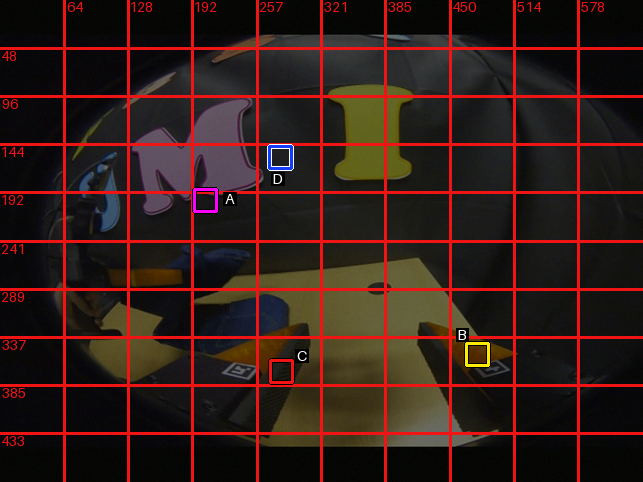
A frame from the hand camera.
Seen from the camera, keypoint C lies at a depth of 7.9 centimetres.
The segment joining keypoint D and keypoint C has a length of 38.8 centimetres.
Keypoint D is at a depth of 36.1 centimetres.
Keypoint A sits 41.4 centimetres from the camera.
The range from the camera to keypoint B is 6.4 centimetres.
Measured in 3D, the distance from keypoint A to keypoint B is 53.6 centimetres.
